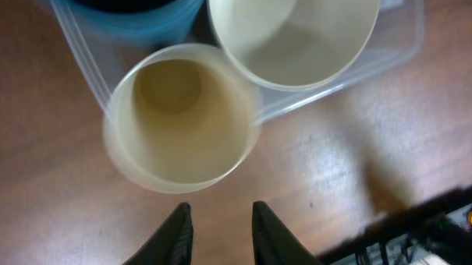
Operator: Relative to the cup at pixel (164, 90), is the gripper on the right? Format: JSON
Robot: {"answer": true}
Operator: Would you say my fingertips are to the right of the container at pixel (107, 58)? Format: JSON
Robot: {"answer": true}
